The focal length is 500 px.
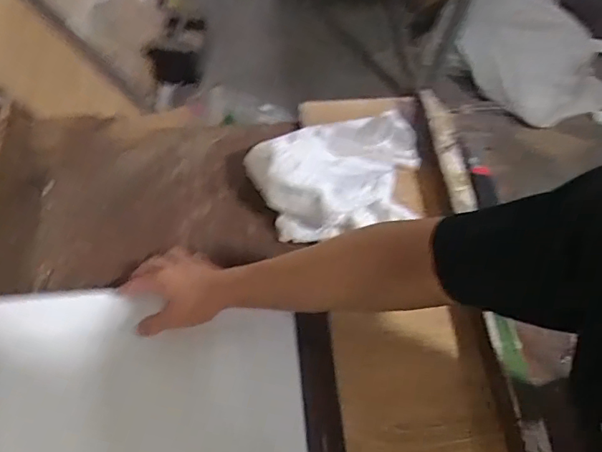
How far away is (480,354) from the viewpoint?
61.9 centimetres

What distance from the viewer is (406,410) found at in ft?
1.947

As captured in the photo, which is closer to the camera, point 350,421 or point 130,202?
point 350,421

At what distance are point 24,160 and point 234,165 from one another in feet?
0.967

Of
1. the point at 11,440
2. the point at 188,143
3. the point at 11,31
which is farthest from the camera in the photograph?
the point at 11,31

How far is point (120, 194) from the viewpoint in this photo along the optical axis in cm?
77.9

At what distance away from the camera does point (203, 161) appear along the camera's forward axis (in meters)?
0.802

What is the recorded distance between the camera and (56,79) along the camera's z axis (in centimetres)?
118.3

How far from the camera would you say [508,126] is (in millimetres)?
1769

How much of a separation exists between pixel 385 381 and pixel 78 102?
1.018 m

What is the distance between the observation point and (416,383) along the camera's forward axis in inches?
23.80

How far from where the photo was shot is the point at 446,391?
60.2 centimetres

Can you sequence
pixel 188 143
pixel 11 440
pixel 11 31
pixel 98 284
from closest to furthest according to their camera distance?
pixel 11 440 → pixel 98 284 → pixel 188 143 → pixel 11 31

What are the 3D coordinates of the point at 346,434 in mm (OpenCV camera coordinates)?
(52, 240, 575)

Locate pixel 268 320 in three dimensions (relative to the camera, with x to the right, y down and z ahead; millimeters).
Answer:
(-40, 116, 617)

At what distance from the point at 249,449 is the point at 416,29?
6.514ft

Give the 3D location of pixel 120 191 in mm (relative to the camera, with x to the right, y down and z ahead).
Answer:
(-282, -53, 780)

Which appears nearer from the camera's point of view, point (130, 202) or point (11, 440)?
point (11, 440)

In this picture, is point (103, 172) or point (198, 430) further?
point (103, 172)

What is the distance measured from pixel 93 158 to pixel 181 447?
1.437ft

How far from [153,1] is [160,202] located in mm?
1260

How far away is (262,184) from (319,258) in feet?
0.791

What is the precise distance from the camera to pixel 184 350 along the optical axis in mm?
614
